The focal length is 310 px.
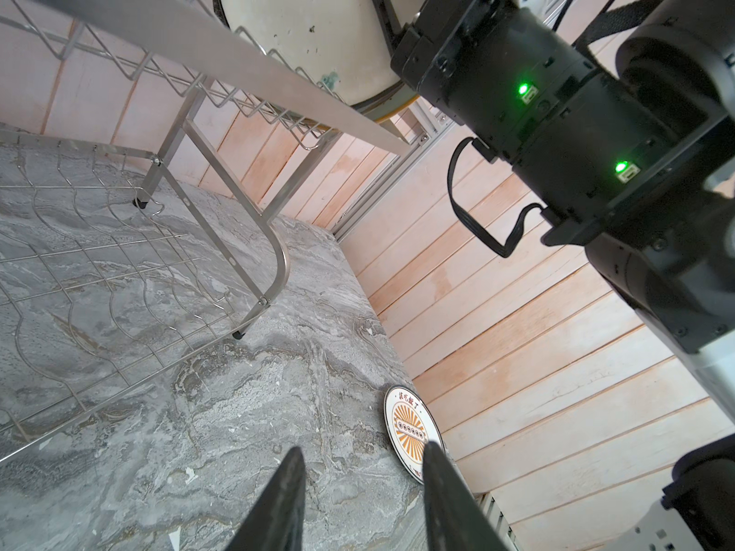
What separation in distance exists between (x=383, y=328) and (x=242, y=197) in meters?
0.532

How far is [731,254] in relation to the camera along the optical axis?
12.7 cm

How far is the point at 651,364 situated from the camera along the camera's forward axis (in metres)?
0.558

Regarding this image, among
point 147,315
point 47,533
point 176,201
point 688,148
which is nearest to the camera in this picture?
point 688,148

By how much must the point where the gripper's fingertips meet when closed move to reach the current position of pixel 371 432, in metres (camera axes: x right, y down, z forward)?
(0.007, 0.194, 0.417)

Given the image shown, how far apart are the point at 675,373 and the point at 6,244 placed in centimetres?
94.5

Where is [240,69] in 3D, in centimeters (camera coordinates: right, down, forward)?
(-3.4, -5.1, 8.3)

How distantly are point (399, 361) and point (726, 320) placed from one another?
0.610 meters

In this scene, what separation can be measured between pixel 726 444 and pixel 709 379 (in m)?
0.201

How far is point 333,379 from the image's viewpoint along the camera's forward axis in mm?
518

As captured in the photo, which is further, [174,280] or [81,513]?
[174,280]

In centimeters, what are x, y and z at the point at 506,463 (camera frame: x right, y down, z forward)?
(30.0, 38.3, 66.2)

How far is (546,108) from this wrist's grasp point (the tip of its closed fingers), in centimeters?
15.3

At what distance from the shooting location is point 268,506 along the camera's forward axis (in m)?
0.069

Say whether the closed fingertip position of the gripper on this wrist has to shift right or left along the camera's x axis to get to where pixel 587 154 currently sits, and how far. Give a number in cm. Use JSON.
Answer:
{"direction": "right", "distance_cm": 9.6}

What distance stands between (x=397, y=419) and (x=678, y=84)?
0.557m

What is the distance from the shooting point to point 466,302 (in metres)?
0.722

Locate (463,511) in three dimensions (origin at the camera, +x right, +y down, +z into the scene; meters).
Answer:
(0.021, 0.048, 0.066)

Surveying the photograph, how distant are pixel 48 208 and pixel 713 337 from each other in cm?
56.7

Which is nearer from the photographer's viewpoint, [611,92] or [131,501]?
[611,92]

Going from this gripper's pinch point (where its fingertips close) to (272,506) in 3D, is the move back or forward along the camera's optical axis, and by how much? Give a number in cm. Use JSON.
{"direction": "back", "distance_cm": 2.5}

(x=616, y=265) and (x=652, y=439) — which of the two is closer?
(x=616, y=265)

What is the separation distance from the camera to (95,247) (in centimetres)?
35.8

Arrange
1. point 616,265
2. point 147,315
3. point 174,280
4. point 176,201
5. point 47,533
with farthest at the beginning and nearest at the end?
point 176,201
point 174,280
point 147,315
point 47,533
point 616,265

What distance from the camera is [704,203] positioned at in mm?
136

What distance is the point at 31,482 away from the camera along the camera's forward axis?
0.221 meters

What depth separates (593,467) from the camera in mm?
589
